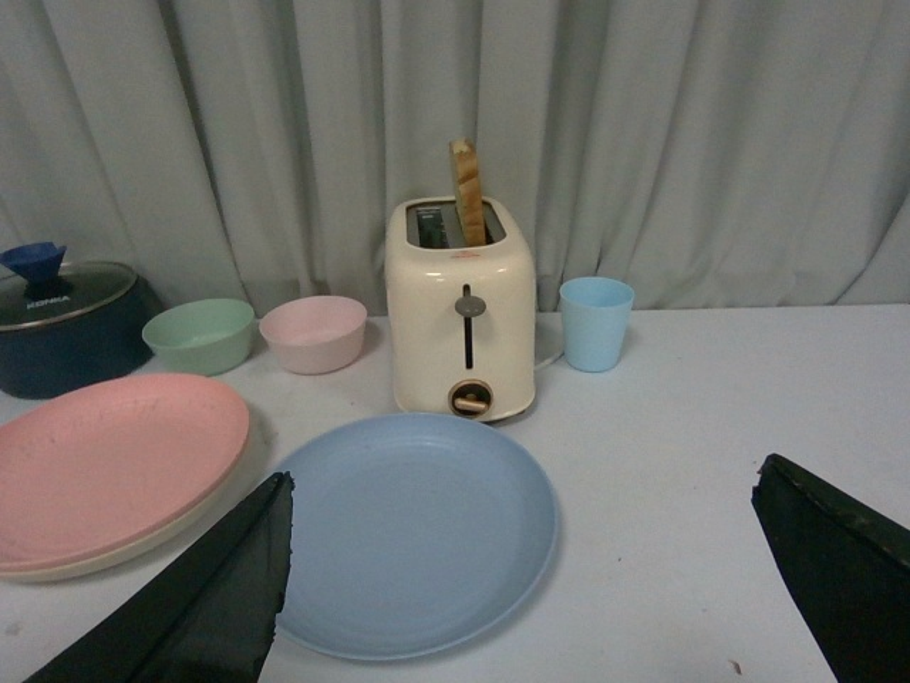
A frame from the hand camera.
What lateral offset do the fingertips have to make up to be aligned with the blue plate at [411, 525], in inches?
1.7 inches to the left or so.

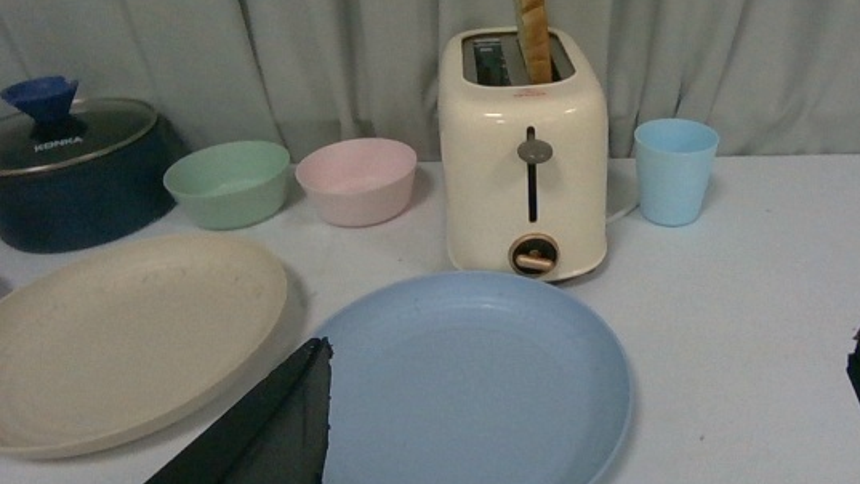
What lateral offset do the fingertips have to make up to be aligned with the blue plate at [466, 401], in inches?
1.6 inches to the left or so.

